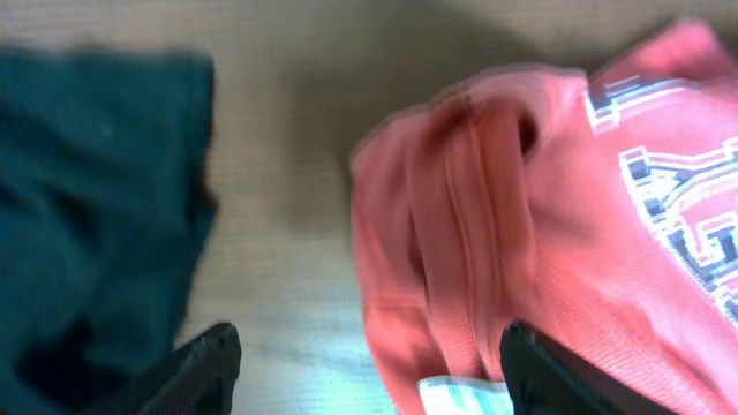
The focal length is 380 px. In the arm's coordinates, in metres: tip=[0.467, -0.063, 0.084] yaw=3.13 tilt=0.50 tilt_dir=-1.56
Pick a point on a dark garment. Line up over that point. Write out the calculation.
Dark garment: pixel (106, 208)
Where the gripper would land: (373, 283)
Offset right in the picture ≈ -0.126 m
Offset up in the picture ≈ 0.036 m
Picture right, in the arm's axes = (cos(yaw), sin(yaw)) = (cos(3.13), sin(3.13)) = (-1.000, 0.012)
Picture up, in the arm's axes = (-sin(yaw), cos(yaw)) = (-0.012, -1.000)
Move = offset right × picture right + offset up × picture up = -0.126 × (-1.000, 0.012) + 0.036 × (-0.012, -1.000) = (0.126, -0.038) m
Goal = tip + move = (0.467, -0.063) + (0.126, -0.038) = (0.593, -0.101) m
Length of the move = √(0.126² + (-0.038)²) = 0.132 m
Lined up already (within 0.02 m)? 0.132 ≥ 0.02, so no
